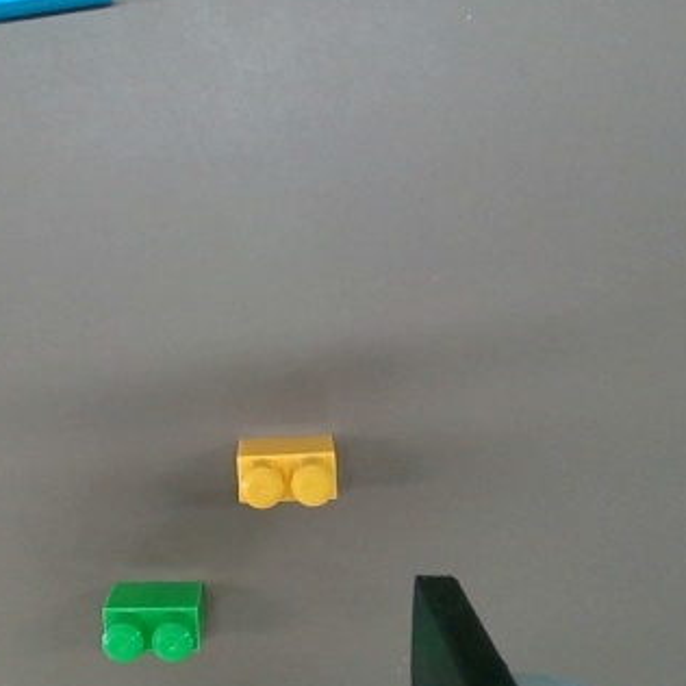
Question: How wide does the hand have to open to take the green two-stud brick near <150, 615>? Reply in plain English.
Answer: Best guess: 6.5 centimeters.

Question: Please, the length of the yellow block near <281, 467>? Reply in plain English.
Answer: About 6.2 centimeters.

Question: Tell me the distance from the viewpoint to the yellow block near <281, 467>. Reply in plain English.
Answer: I'd estimate 53.6 centimeters.

